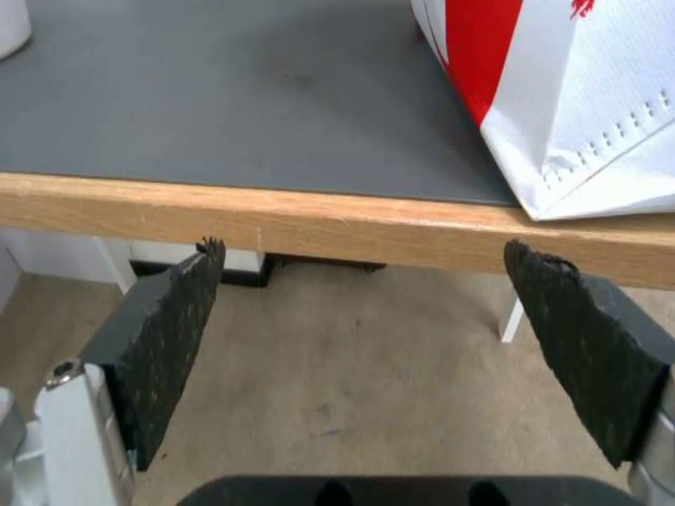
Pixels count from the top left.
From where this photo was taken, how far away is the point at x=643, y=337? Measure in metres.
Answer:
0.076 metres.
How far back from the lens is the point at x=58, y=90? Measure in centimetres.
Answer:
30.3 centimetres.
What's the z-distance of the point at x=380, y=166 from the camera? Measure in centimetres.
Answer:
20.9 centimetres.
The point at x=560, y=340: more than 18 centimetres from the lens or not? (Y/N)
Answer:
N.
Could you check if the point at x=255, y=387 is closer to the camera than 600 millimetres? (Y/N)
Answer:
N.
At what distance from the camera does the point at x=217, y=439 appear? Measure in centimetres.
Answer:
92.1 centimetres.
